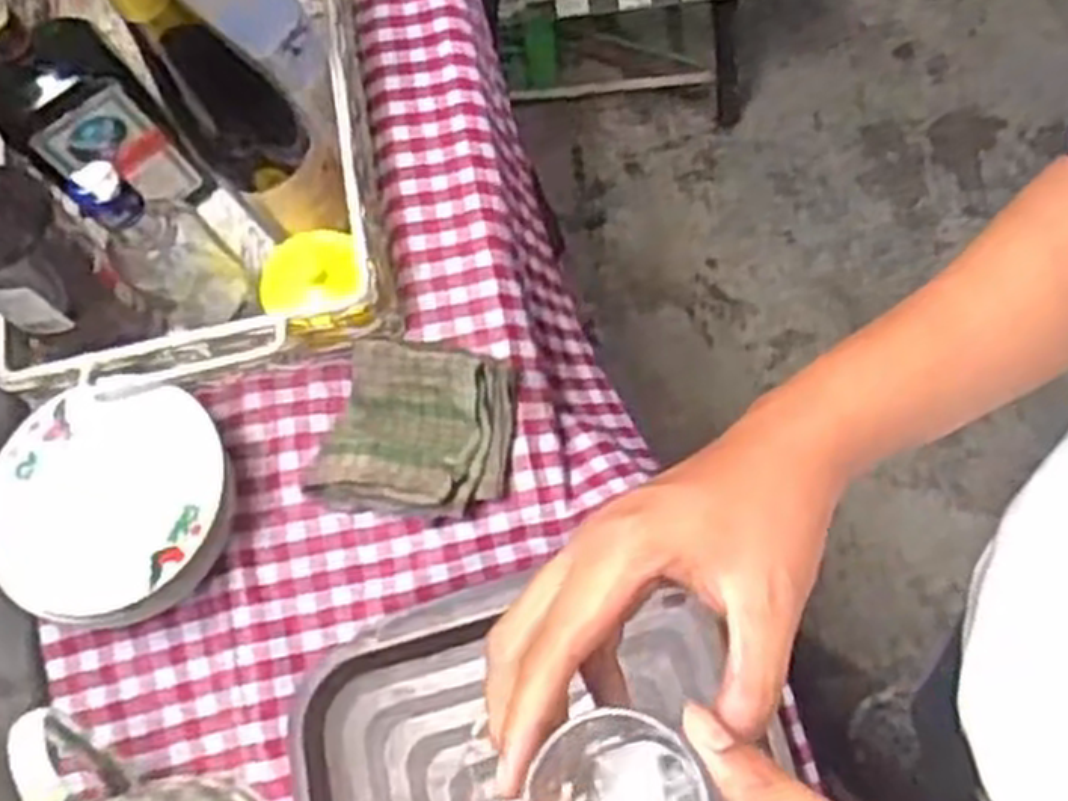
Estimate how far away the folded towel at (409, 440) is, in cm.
77.5
